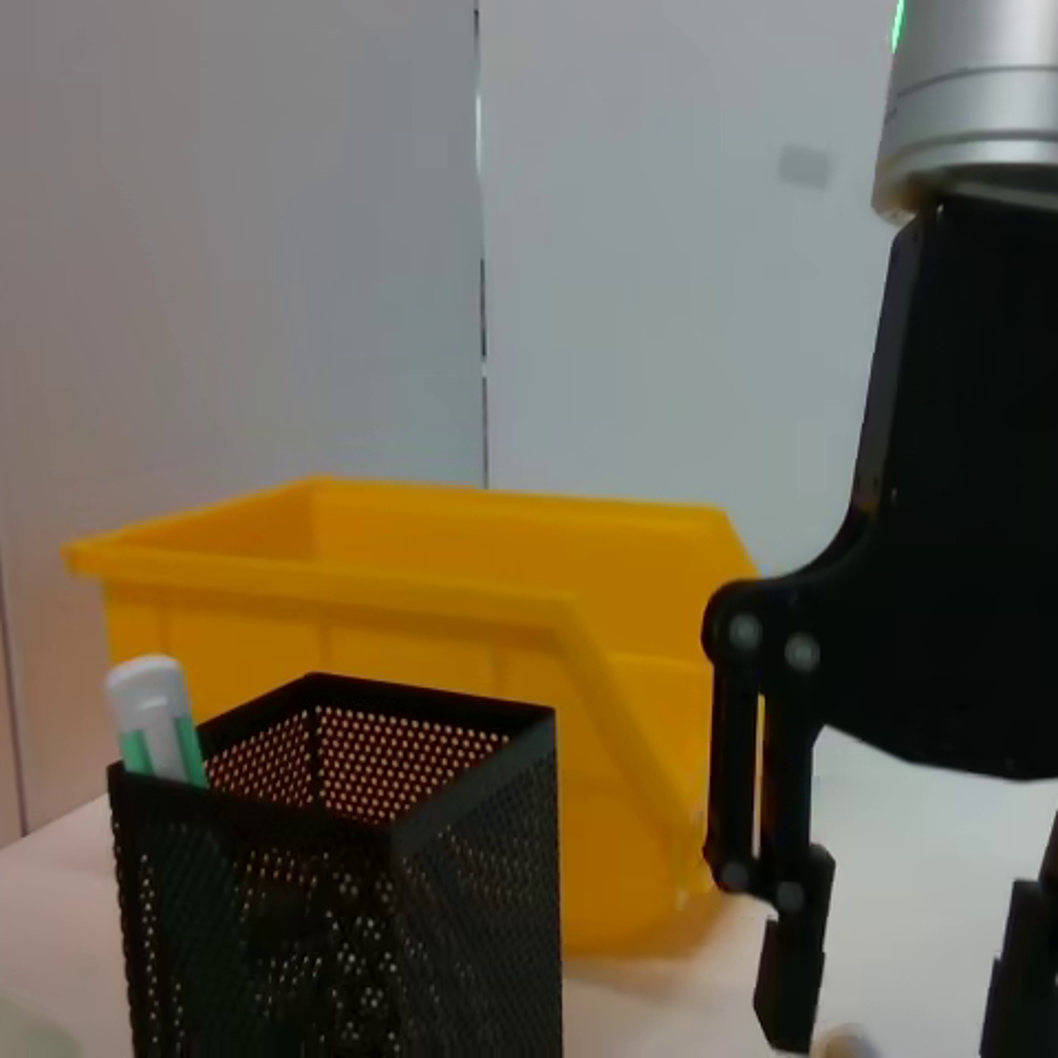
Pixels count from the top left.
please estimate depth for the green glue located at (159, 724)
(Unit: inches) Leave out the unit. 11
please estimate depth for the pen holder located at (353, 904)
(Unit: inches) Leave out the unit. 10
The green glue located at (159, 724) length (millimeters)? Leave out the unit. 26
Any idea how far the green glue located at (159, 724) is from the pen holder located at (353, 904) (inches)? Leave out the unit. 2
